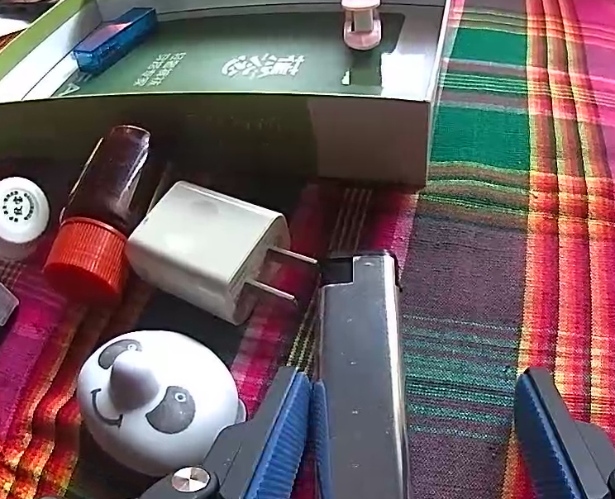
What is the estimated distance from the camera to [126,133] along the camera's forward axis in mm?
166

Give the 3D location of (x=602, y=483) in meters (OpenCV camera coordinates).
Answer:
(0.046, 0.039, 0.066)

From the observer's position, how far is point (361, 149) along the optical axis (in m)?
0.16

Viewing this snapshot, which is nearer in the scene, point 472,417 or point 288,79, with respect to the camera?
point 472,417

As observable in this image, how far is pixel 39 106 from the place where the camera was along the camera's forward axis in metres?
0.19

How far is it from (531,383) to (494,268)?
0.05 meters

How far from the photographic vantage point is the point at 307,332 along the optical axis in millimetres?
143

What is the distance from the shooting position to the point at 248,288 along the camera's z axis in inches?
5.66

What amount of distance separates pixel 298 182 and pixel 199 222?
1.77 inches

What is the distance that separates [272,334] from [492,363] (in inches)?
2.43

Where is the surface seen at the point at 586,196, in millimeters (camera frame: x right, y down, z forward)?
(95, -19, 156)

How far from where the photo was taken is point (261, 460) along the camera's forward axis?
8.8 cm

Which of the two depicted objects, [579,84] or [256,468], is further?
[579,84]

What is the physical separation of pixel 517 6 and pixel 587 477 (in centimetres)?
27.3

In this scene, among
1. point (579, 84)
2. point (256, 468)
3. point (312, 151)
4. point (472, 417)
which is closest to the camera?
point (256, 468)

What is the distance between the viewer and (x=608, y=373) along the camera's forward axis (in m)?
0.12

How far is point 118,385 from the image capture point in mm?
115

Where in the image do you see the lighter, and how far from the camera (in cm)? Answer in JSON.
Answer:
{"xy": [364, 384], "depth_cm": 11.7}
